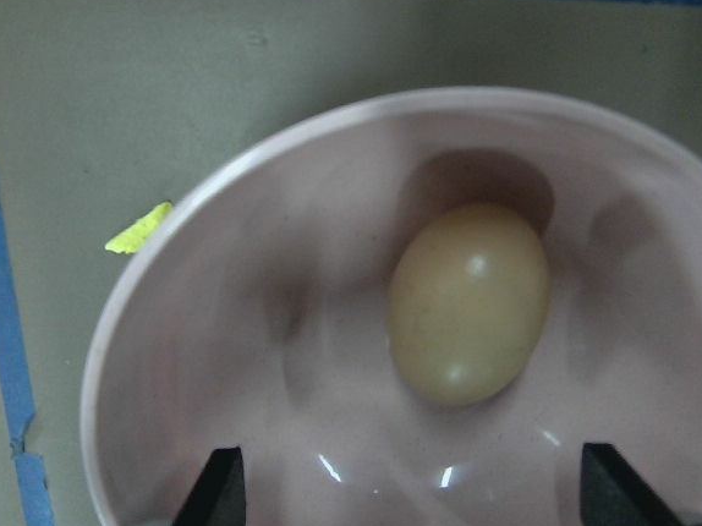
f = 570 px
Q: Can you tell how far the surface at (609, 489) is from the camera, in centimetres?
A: 12.7cm
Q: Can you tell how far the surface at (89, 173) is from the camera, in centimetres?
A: 16.4cm
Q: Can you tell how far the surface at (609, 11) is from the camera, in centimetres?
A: 15.3cm
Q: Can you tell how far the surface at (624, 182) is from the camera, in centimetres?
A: 12.1cm
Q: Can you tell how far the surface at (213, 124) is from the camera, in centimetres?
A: 16.0cm
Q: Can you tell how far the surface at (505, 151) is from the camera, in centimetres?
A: 13.9cm
